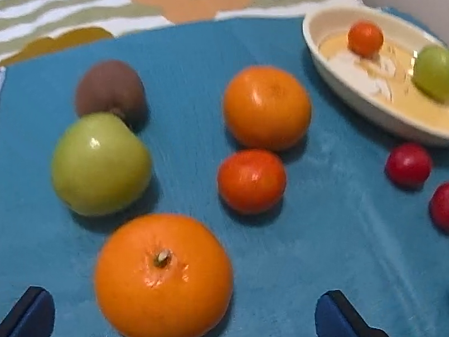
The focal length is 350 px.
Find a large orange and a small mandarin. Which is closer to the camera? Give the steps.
Large orange: pixel (164, 280), depth ~ 12.8 cm
Small mandarin: pixel (251, 181), depth ~ 17.6 cm
Depths: 12.8 < 17.6
Closer: large orange
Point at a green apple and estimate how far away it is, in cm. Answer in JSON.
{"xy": [101, 164], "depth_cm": 16.5}
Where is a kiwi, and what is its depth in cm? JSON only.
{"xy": [111, 93], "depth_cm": 21.0}
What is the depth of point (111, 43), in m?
0.305
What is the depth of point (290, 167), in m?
0.217
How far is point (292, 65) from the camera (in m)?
0.280
